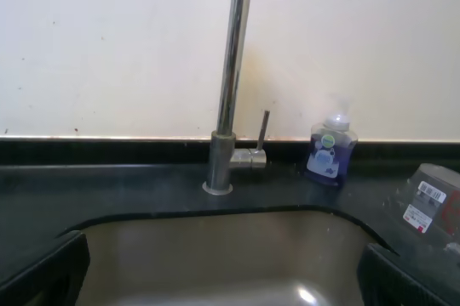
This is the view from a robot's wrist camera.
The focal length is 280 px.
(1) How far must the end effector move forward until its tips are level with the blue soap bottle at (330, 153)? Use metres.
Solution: 0.367 m
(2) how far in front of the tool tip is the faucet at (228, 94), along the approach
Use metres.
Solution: 0.305 m
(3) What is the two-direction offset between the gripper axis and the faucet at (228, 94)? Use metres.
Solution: right 0.002 m / down 0.034 m
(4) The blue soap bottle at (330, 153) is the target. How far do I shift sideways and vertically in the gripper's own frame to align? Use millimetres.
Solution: right 184 mm / down 157 mm
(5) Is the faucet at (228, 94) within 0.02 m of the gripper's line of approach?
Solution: no
